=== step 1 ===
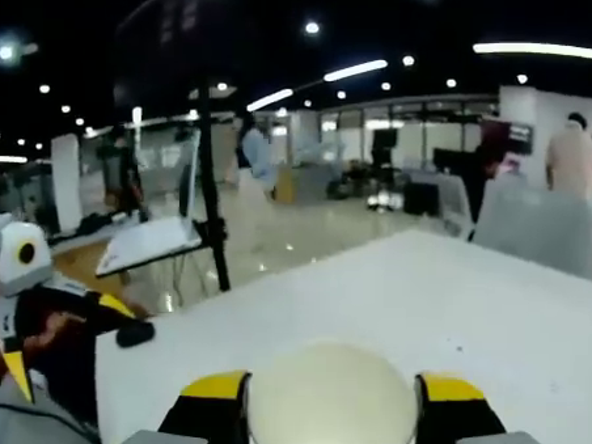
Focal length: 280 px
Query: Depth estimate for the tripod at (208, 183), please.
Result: 0.75 m
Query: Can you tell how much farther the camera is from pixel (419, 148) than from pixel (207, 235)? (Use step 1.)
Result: 4.81 m
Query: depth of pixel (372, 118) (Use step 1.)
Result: 5.82 m
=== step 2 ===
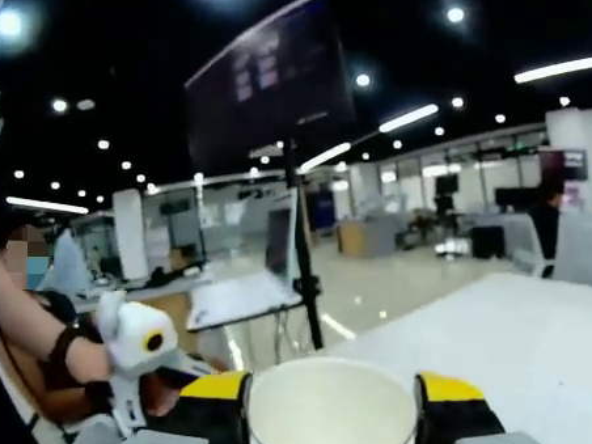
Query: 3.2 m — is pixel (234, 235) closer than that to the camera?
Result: no
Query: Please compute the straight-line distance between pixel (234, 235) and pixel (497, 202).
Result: 5.75 m
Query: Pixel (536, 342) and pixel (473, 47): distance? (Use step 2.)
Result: 3.66 m
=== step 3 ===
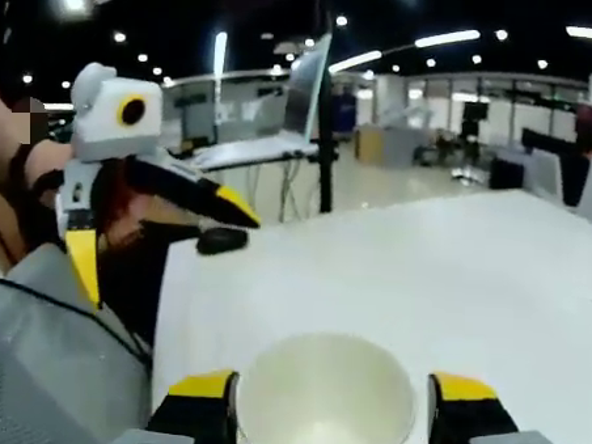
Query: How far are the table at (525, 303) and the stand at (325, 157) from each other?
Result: 0.57 m
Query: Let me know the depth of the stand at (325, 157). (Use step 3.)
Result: 0.71 m
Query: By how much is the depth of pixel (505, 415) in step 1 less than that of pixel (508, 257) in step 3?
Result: 0.16 m
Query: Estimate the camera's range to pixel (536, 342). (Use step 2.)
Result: 0.40 m
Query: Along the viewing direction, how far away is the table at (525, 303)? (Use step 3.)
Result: 0.27 m
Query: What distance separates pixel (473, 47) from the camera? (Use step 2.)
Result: 2.48 m
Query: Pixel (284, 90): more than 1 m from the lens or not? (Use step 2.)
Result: no
